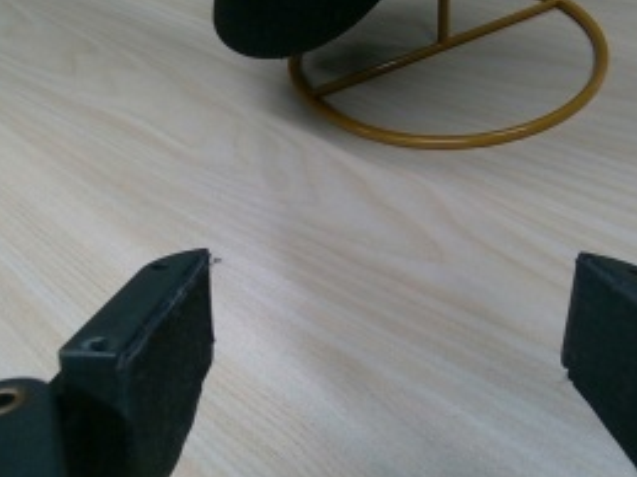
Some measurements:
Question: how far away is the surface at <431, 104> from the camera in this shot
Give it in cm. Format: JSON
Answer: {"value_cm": 24.5}

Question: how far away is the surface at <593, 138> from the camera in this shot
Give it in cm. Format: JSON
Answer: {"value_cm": 21.7}

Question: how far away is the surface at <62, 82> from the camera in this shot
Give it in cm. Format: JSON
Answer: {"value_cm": 30.1}

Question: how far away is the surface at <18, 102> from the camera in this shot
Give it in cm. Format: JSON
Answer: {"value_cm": 29.3}

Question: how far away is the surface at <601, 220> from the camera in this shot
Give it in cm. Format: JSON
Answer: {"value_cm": 19.1}

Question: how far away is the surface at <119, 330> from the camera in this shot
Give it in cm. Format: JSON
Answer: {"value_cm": 6.9}

